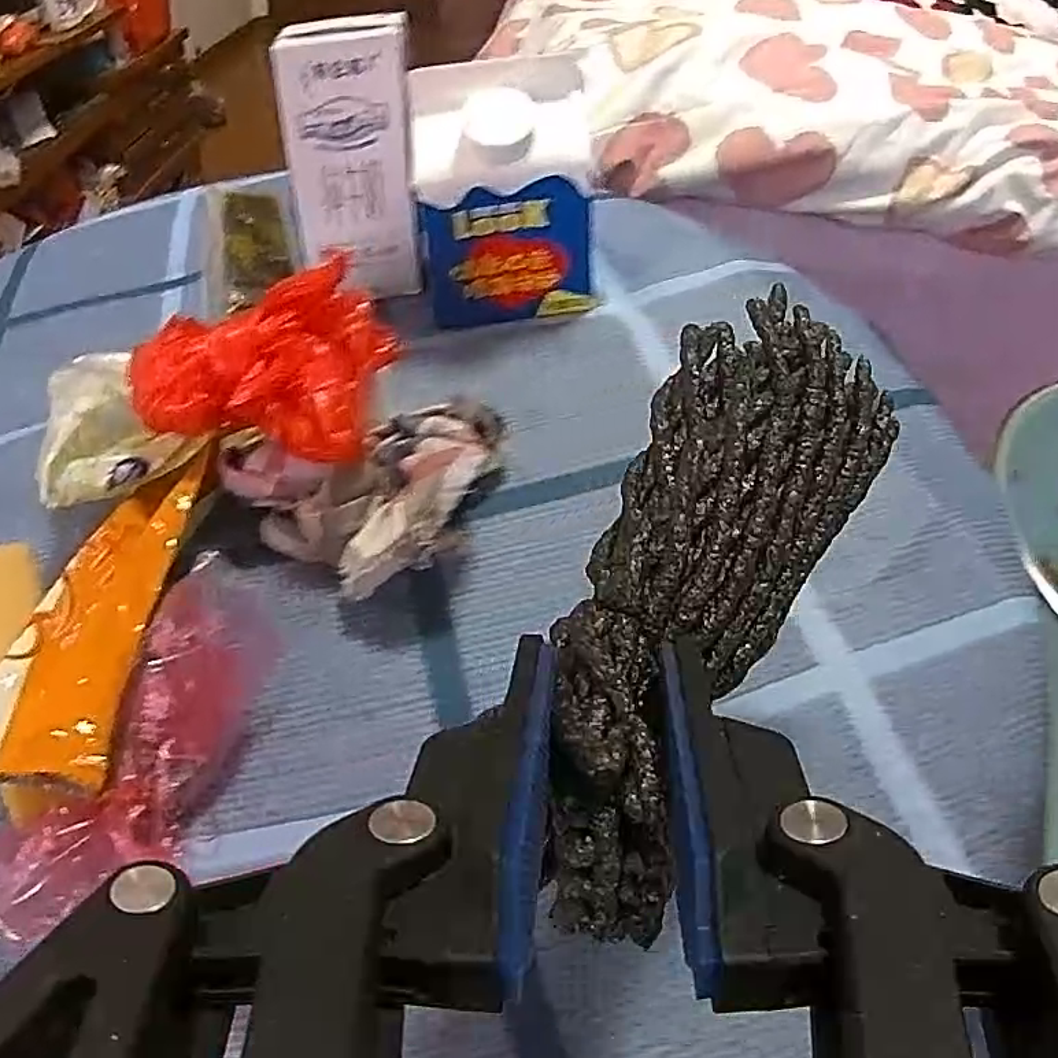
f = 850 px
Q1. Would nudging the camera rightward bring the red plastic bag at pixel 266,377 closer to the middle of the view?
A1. No

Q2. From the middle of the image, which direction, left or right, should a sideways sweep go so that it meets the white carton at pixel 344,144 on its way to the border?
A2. Left

